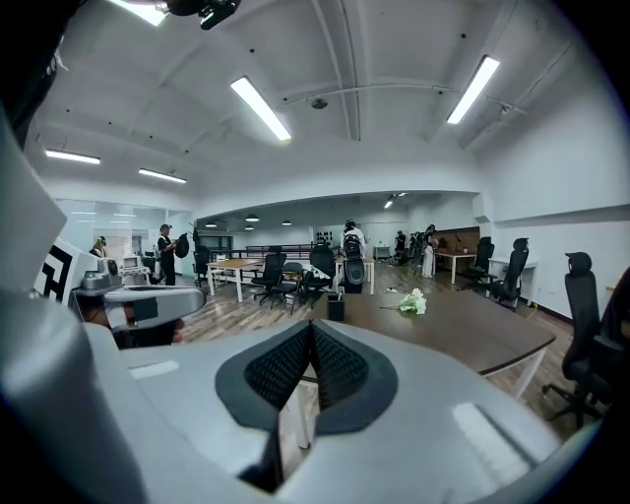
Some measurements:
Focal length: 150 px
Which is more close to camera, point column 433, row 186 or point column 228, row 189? point column 433, row 186
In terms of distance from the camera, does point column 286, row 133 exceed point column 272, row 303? no
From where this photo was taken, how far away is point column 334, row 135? approximately 3.07 metres
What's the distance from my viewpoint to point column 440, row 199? approximately 4.10 metres
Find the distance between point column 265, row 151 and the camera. approximately 3.63 metres
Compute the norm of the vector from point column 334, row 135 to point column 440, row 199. approximately 4.19 metres
